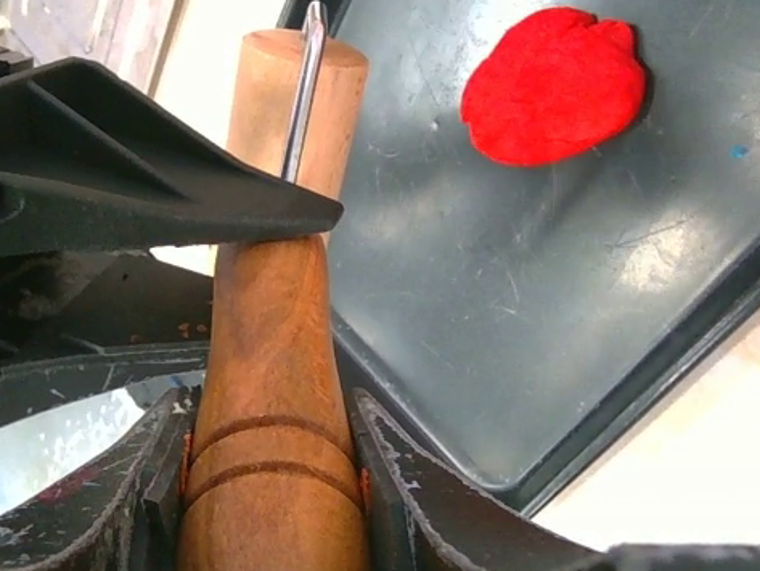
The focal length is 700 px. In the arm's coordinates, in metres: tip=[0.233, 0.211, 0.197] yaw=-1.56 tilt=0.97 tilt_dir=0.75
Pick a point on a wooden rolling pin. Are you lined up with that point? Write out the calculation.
Wooden rolling pin: pixel (272, 552)
Spot straight below the gripper: (597, 285)
Error right in the picture ≈ 0.039 m (measured in the arm's xy plane; from this camera angle, the point appears left of the landing spot)
Error up in the picture ≈ -0.002 m
Picture right, in the arm's axes = (cos(yaw), sin(yaw)) = (cos(-1.56), sin(-1.56)) = (0.011, -1.000)
Picture up, in the arm's axes = (-sin(yaw), cos(yaw)) = (1.000, 0.011)
Move = error right × picture right + error up × picture up = 0.039 × (0.011, -1.000) + (-0.002) × (1.000, 0.011) = (-0.002, -0.039) m
Goal = tip + move = (0.233, 0.211) + (-0.002, -0.039) = (0.231, 0.172) m
Distance to move = √((-0.002)² + (-0.039)²) = 0.039 m
Lined up (within 0.02 m)? 0.039 ≥ 0.02, so no
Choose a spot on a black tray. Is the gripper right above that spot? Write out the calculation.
Black tray: pixel (542, 290)
Spot straight below the gripper: (597, 285)
Error right in the picture ≈ -0.023 m
Error up in the picture ≈ -0.005 m
Picture right, in the arm's axes = (cos(yaw), sin(yaw)) = (cos(-1.56), sin(-1.56)) = (0.011, -1.000)
Picture up, in the arm's axes = (-sin(yaw), cos(yaw)) = (1.000, 0.011)
Move = error right × picture right + error up × picture up = -0.023 × (0.011, -1.000) + (-0.005) × (1.000, 0.011) = (-0.005, 0.023) m
Goal = tip + move = (0.233, 0.211) + (-0.005, 0.023) = (0.228, 0.234) m
Distance to move = √((-0.005)² + 0.023²) = 0.024 m
Lined up (within 0.02 m)? 0.024 ≥ 0.02, so no
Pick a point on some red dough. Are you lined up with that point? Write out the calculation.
Red dough: pixel (551, 98)
Spot straight below the gripper: (597, 285)
Error right in the picture ≈ -0.019 m
Error up in the picture ≈ 0.073 m
Picture right, in the arm's axes = (cos(yaw), sin(yaw)) = (cos(-1.56), sin(-1.56)) = (0.011, -1.000)
Picture up, in the arm's axes = (-sin(yaw), cos(yaw)) = (1.000, 0.011)
Move = error right × picture right + error up × picture up = -0.019 × (0.011, -1.000) + 0.073 × (1.000, 0.011) = (0.073, 0.020) m
Goal = tip + move = (0.233, 0.211) + (0.073, 0.020) = (0.306, 0.231) m
Distance to move = √(0.073² + 0.020²) = 0.076 m
Lined up (within 0.02 m)? 0.076 ≥ 0.02, so no
